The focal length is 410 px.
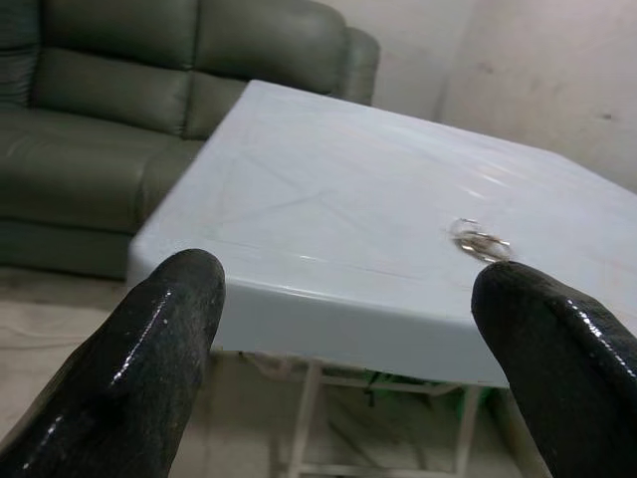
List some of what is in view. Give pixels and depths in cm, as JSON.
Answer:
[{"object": "keys", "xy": [479, 241], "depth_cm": 32.9}]

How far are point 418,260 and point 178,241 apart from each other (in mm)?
158

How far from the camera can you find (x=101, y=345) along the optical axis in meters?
0.061

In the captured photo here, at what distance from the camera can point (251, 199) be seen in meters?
0.305

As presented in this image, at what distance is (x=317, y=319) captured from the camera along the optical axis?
21.7 centimetres

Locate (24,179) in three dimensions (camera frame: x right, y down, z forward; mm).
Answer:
(-706, -145, 951)

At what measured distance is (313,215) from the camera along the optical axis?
30.7 centimetres

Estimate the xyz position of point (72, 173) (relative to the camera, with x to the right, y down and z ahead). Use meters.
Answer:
(-0.609, -0.163, 0.977)

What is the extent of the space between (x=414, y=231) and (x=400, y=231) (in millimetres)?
15

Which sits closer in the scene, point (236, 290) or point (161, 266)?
point (161, 266)

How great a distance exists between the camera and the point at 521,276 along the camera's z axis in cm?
8.9

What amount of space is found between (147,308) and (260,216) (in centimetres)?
21.5

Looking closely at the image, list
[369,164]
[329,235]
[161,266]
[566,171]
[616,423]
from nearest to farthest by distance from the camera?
[616,423] < [161,266] < [329,235] < [369,164] < [566,171]

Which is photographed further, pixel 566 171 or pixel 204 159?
pixel 566 171

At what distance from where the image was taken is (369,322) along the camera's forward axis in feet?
0.724

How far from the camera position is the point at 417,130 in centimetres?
77.1

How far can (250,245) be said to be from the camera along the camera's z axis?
0.796ft

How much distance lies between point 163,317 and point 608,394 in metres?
0.071
